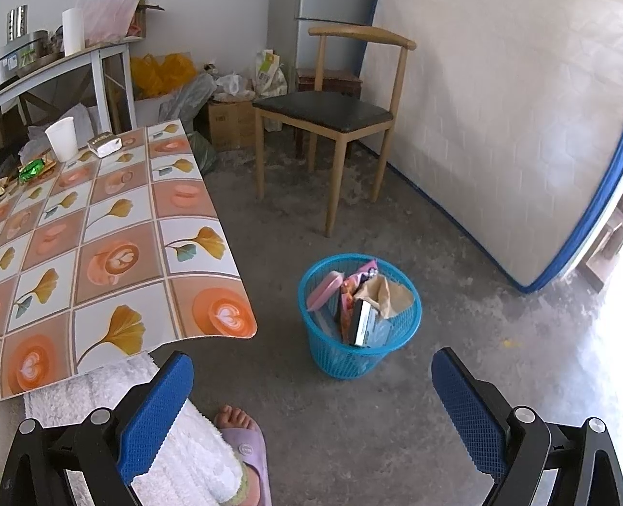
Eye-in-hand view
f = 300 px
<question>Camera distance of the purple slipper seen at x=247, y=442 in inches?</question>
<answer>18.8 in</answer>
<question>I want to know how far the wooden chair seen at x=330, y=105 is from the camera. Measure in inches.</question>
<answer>36.4 in</answer>
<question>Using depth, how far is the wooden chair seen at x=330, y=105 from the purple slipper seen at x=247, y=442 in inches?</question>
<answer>39.0 in</answer>
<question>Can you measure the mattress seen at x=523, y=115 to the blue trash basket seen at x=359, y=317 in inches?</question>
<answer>36.8 in</answer>
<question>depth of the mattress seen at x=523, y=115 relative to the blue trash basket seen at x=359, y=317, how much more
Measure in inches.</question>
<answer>10.7 in</answer>
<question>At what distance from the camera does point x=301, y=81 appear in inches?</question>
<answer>47.9 in</answer>
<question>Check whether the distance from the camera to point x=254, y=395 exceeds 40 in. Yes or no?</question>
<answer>No</answer>
